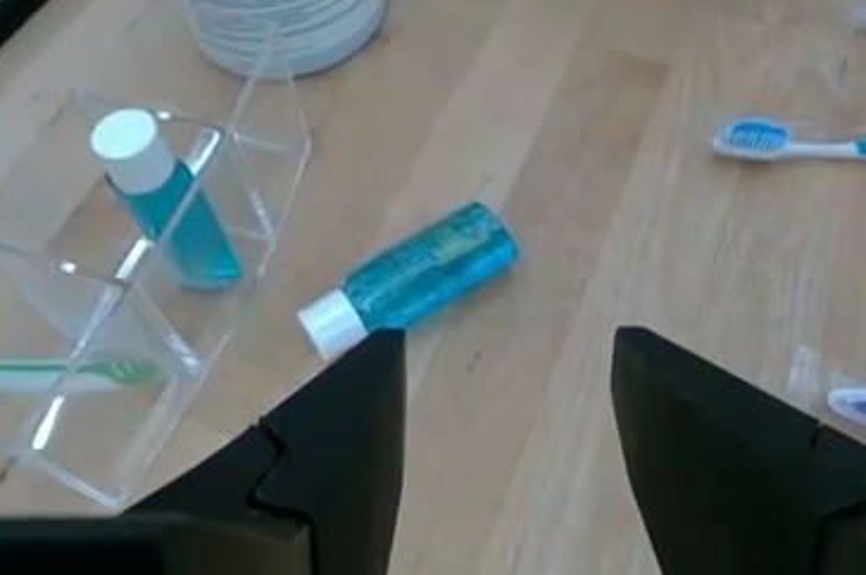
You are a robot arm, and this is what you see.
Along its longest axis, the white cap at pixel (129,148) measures 0.03 meters.
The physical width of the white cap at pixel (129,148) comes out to 0.02 meters.
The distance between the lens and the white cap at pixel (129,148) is 0.25 meters.
